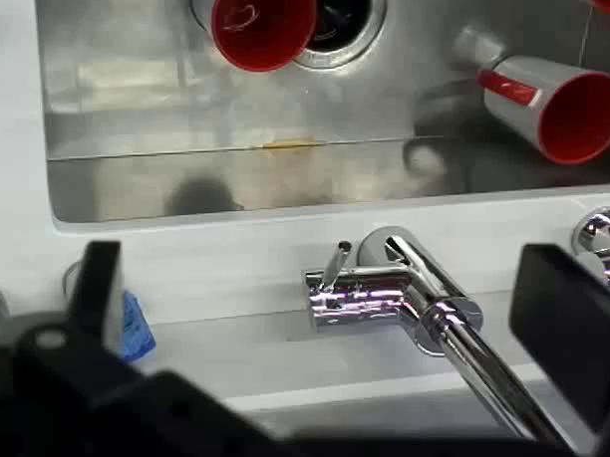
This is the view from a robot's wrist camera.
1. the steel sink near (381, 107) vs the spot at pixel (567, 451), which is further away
Between the spot at pixel (567, 451) and the steel sink near (381, 107), the one that lies farther from the camera is the steel sink near (381, 107).
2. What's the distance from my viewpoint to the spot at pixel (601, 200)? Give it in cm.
From the viewpoint of this photo, the spot at pixel (601, 200) is 73.1 cm away.
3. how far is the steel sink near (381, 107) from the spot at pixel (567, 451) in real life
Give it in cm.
The distance from the spot at pixel (567, 451) to the steel sink near (381, 107) is 71.3 cm.
